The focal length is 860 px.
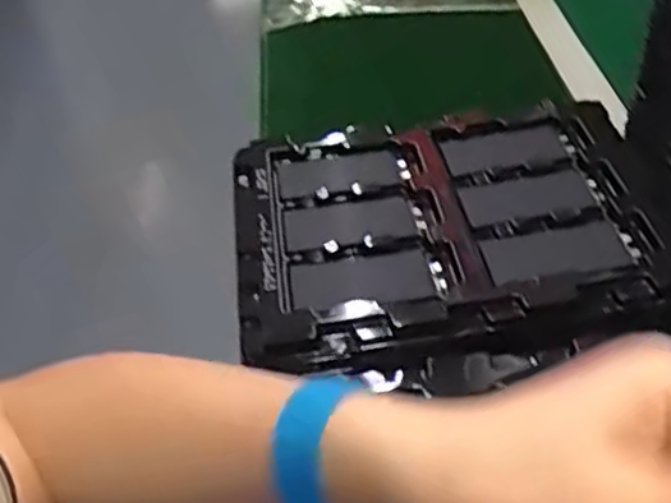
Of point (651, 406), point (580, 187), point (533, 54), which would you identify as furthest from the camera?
point (533, 54)

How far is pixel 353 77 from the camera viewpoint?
1.062 meters

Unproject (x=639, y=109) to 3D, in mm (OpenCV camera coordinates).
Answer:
(247, -116, 692)

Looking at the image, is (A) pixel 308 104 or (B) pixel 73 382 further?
(A) pixel 308 104

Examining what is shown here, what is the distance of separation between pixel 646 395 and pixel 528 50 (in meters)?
0.809

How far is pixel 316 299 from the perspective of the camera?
509mm

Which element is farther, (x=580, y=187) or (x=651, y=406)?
(x=580, y=187)

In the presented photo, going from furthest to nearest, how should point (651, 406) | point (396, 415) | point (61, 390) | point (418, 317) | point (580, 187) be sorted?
point (580, 187), point (418, 317), point (61, 390), point (396, 415), point (651, 406)

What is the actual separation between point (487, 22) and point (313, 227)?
54.5cm

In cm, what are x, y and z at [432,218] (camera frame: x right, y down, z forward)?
(6.3, -2.1, 55.8)

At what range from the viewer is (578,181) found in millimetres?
569

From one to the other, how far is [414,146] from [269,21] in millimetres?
486

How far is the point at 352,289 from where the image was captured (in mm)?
508

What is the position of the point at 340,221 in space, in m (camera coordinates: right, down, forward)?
(0.003, -0.020, 0.564)

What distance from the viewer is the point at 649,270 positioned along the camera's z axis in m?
0.488

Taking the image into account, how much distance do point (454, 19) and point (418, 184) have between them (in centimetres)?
48.9

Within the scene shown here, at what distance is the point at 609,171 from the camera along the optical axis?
57.1cm

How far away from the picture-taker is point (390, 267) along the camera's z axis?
0.526m

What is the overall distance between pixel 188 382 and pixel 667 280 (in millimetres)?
288

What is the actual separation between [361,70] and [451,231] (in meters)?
0.556

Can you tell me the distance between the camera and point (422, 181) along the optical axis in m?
0.594

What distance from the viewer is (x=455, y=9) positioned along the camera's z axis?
1.020 metres

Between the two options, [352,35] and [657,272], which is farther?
[352,35]
